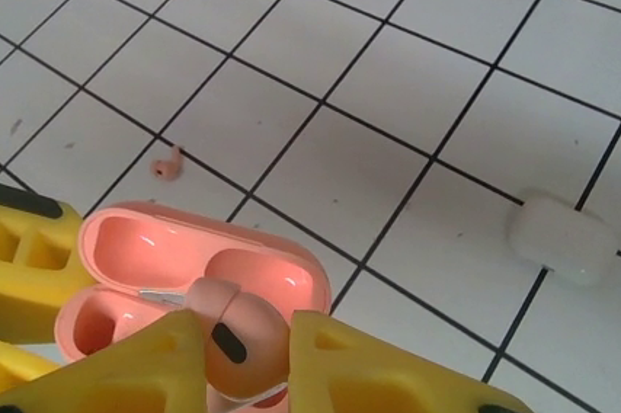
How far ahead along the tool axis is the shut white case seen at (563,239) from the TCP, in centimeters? 23.1 cm
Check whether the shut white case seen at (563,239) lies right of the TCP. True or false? true
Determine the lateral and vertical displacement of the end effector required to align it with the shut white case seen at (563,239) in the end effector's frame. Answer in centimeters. right by 20.8 cm, then down by 15.0 cm
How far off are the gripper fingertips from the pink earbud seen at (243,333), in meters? 0.009 m
